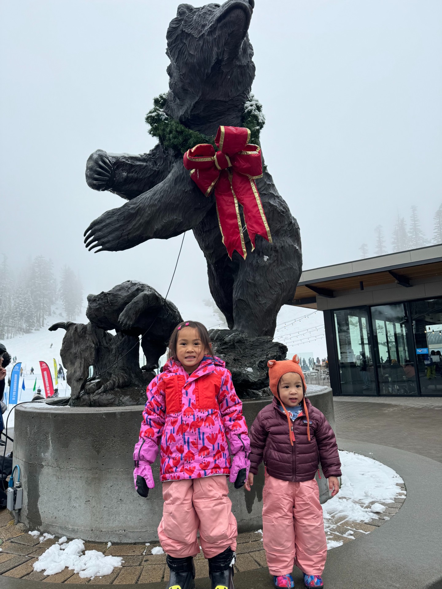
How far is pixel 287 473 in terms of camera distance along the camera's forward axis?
1.97 m

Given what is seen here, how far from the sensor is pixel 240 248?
122 inches

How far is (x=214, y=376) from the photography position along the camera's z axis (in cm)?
193

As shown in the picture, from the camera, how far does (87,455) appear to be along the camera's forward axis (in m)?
2.47

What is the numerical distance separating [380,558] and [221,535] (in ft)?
3.16

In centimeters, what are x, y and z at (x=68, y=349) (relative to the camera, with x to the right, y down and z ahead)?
(-124, 45, 329)

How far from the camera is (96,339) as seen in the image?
132 inches

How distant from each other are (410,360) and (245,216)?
33.3ft

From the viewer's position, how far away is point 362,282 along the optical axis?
1192cm

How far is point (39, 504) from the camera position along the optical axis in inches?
102

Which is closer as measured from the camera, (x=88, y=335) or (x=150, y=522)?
(x=150, y=522)

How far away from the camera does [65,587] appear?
74.9 inches

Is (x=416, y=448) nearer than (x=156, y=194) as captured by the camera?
No

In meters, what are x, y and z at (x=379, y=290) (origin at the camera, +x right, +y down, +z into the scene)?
(4.77, -0.11, 12.12)

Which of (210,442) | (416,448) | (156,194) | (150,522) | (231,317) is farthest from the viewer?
(416,448)

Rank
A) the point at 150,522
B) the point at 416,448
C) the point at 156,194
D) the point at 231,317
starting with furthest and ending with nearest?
the point at 416,448 > the point at 231,317 > the point at 156,194 > the point at 150,522

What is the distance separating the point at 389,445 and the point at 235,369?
3.34 metres

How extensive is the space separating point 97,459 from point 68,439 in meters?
0.24

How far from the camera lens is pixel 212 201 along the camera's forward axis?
125 inches

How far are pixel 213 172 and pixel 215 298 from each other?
4.40 ft

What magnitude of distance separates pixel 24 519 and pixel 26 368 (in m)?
30.0

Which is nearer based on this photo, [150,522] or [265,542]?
[265,542]

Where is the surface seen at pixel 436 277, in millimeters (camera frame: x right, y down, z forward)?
(5962, -470, 11148)
